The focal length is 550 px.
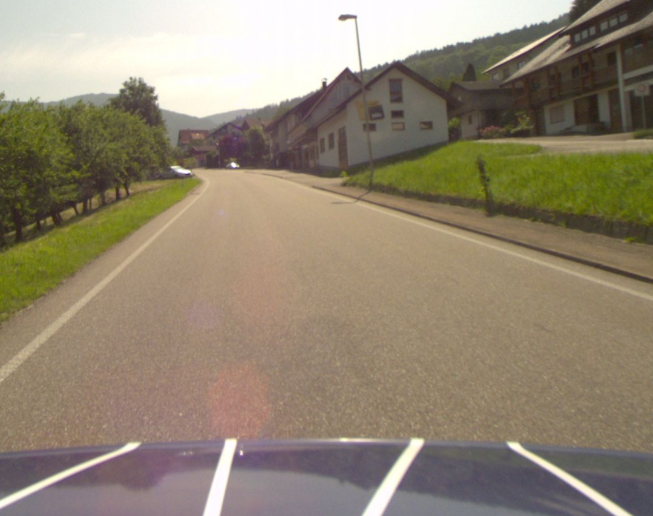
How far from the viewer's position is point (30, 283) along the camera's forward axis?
7381 mm

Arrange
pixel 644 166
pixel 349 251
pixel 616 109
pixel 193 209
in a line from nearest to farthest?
pixel 349 251
pixel 644 166
pixel 193 209
pixel 616 109

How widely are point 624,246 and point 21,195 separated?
609 inches

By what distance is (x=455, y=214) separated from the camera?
50.5 ft

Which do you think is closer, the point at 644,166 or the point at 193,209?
the point at 644,166

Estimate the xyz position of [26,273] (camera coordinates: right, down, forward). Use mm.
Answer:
(-4658, 280, 8003)

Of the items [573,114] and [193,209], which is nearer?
[193,209]

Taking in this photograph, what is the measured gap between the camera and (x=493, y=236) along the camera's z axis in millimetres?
11605

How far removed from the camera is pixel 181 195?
26278 millimetres

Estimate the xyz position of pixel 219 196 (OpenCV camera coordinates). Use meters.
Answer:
(-5.45, -3.03, 26.75)

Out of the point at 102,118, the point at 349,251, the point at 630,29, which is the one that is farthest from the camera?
the point at 630,29

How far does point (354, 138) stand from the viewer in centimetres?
4626

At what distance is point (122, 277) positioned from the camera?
26.7 ft

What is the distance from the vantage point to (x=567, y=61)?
1725 inches

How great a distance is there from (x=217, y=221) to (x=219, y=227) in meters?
1.36

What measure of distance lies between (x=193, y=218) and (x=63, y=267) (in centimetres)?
778

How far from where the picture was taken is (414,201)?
64.2 ft

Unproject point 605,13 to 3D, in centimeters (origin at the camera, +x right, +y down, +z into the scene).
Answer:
(2008, -1817, 4228)

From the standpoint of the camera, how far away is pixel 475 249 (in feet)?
34.6

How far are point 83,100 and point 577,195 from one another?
21487 mm

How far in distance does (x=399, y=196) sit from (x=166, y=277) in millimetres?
14524

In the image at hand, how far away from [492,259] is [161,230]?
26.0 ft

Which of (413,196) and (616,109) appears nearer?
(413,196)
